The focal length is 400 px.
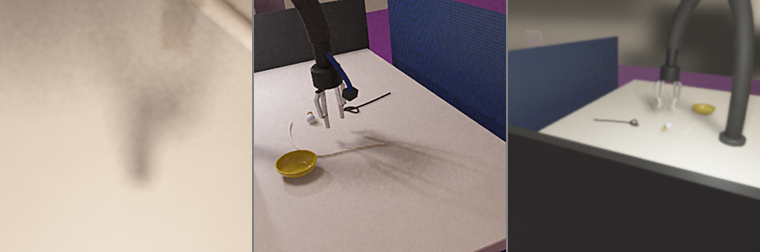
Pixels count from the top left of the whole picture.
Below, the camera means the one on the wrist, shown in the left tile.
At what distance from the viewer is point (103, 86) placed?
14.1 centimetres

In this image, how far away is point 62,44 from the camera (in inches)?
5.37

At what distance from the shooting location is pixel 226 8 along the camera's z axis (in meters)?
0.131

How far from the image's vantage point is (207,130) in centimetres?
14.7

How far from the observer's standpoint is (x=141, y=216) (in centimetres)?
15.5

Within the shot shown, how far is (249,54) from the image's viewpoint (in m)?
0.141

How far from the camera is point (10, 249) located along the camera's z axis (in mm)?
155

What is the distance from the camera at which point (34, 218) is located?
152mm
